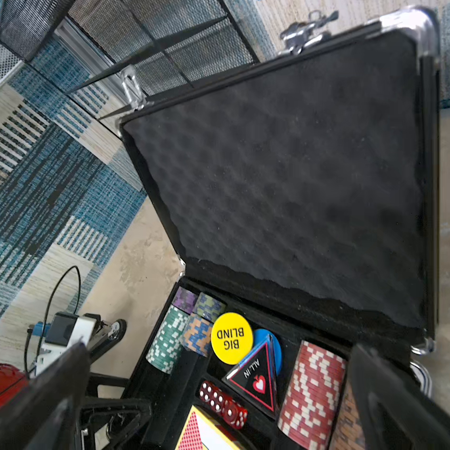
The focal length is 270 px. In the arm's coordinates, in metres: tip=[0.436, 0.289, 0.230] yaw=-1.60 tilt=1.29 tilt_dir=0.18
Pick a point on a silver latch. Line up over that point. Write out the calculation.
Silver latch: pixel (300, 37)
Spot straight below the gripper: (368, 433)
Gap right in the picture ≈ 0.067 m, ignoring height (the point only appears left of the landing spot because of the viewpoint)
Gap up in the picture ≈ 0.139 m
Picture right, in the arm's axes = (cos(yaw), sin(yaw)) = (cos(-1.60), sin(-1.60)) = (-0.029, -1.000)
Picture up, in the arm's axes = (-sin(yaw), cos(yaw)) = (1.000, -0.029)
Move = gap right × picture right + gap up × picture up = 0.067 × (-0.029, -1.000) + 0.139 × (1.000, -0.029) = (0.137, -0.071) m
New position = tip + move = (0.436, 0.289) + (0.137, -0.071) = (0.573, 0.218) m
Distance to move = √(0.137² + (-0.071)²) = 0.154 m
Already lined up (within 0.02 m)? 0.154 ≥ 0.02, so no
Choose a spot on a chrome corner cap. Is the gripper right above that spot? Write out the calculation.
Chrome corner cap: pixel (413, 19)
Spot straight below the gripper: (368, 433)
Gap right in the picture ≈ 0.110 m
Gap up in the picture ≈ 0.109 m
Picture right, in the arm's axes = (cos(yaw), sin(yaw)) = (cos(-1.60), sin(-1.60)) = (-0.029, -1.000)
Picture up, in the arm's axes = (-sin(yaw), cos(yaw)) = (1.000, -0.029)
Move = gap right × picture right + gap up × picture up = 0.110 × (-0.029, -1.000) + 0.109 × (1.000, -0.029) = (0.106, -0.113) m
New position = tip + move = (0.436, 0.289) + (0.106, -0.113) = (0.542, 0.176) m
Distance to move = √(0.106² + (-0.113)²) = 0.155 m
Lined up (within 0.02 m)? 0.155 ≥ 0.02, so no
